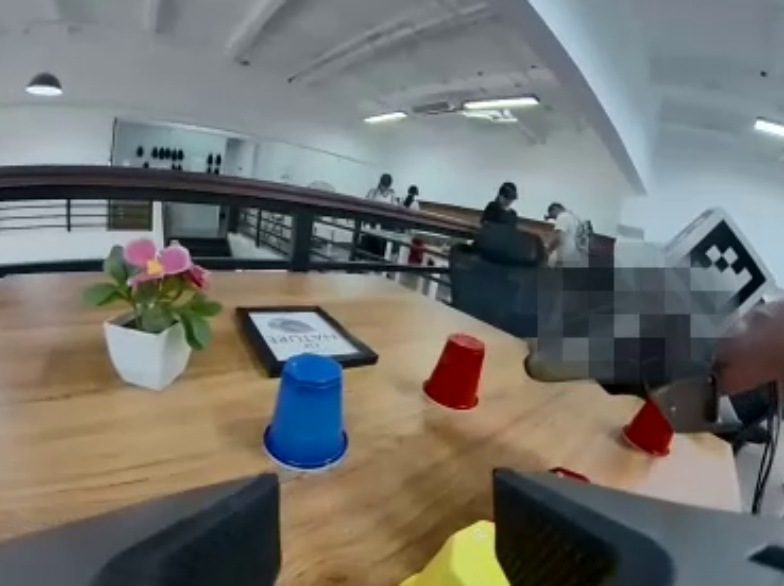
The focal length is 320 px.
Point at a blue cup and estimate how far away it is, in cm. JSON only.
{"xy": [304, 436], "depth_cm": 23.6}
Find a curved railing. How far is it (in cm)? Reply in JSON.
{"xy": [298, 228], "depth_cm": 92.6}
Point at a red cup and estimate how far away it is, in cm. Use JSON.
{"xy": [455, 378], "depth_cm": 36.7}
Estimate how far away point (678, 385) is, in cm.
18.5
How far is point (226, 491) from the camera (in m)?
0.067
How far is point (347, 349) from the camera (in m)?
0.446
